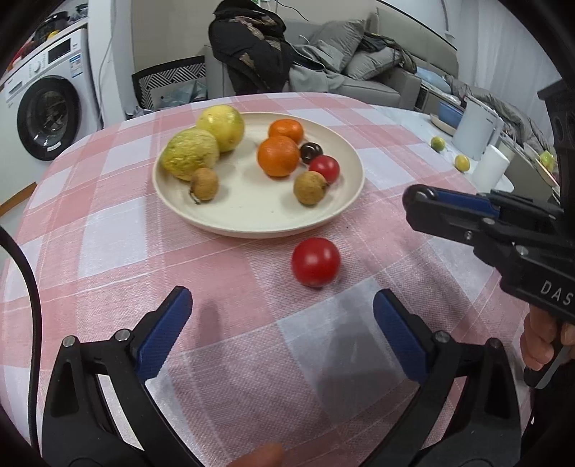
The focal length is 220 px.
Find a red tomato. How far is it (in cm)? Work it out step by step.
Location: (316, 260)
Opposite edges: (316, 237), (316, 287)
Apparent span = 287 − 237 = 50 px
Real span ≈ 3.0 cm
Distance from the camera = focal length × real span / apparent span = 220 × 3.0 / 50 = 13.2 cm
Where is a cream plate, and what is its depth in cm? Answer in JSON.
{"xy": [252, 205], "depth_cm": 18.3}
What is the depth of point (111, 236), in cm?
15.3
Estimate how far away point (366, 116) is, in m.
0.365
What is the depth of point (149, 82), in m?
1.102
